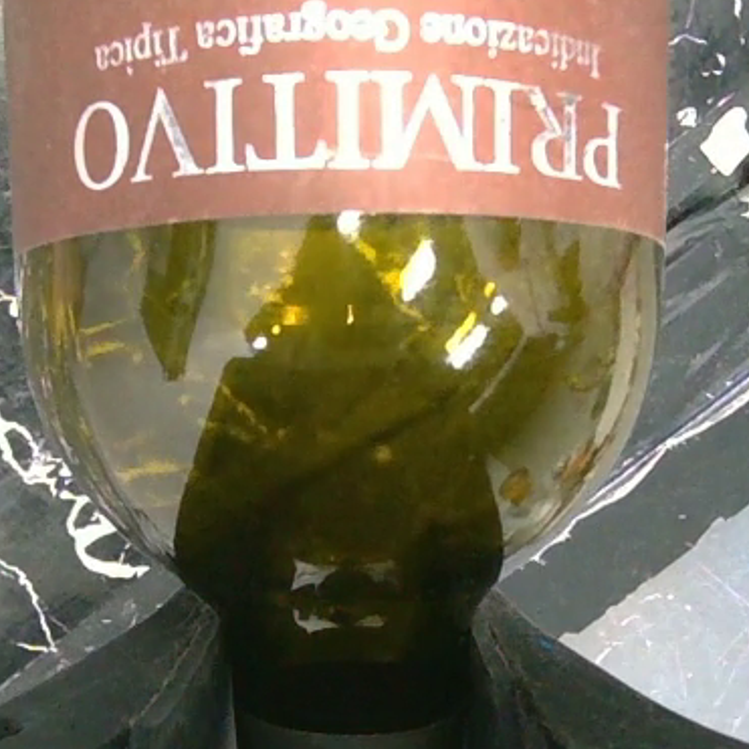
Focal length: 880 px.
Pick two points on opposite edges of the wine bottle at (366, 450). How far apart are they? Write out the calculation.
Real span: about 6.5 cm
Endpoints: (65, 450), (618, 450)
Span in the image = 618 - 65 = 553 px
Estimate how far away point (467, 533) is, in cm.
9.6
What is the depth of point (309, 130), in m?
0.079
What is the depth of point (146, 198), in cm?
8.3
